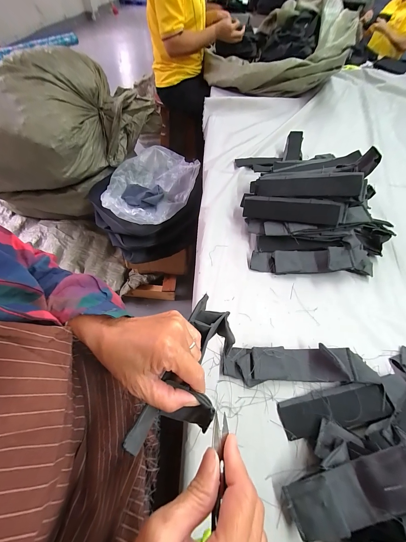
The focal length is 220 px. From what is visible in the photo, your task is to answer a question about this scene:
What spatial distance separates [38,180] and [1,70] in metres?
0.370

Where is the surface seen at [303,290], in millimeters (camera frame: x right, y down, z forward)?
(199, 38, 426)

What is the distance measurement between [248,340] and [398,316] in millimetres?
296

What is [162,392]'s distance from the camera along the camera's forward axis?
0.636 ft

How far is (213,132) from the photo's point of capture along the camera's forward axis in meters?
0.855

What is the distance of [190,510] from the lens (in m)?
0.143

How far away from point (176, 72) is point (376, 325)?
146.6 cm

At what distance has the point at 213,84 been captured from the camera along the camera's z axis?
1.092 meters

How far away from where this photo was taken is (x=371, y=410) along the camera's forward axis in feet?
0.979

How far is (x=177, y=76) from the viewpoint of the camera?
3.856ft

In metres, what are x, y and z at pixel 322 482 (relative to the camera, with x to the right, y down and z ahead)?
(0.132, 0.233, 0.239)

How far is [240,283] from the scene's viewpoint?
42.8cm

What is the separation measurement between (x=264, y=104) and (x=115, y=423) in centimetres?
120.3

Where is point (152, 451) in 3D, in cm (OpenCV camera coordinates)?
(-7.8, 27.7, 33.4)

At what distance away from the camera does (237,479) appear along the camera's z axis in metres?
0.148

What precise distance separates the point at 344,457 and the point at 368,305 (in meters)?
0.273

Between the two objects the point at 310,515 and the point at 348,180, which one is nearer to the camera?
the point at 310,515

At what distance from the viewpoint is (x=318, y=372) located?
1.082 ft

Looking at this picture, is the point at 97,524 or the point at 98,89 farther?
the point at 98,89

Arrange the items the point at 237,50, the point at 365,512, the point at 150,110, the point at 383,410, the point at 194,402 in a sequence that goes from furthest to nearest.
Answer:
the point at 237,50 > the point at 150,110 > the point at 383,410 > the point at 365,512 > the point at 194,402

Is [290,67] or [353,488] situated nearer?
[353,488]

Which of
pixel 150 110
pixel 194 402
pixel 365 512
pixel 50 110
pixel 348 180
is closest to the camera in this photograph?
pixel 194 402

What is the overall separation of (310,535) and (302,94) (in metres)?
1.420
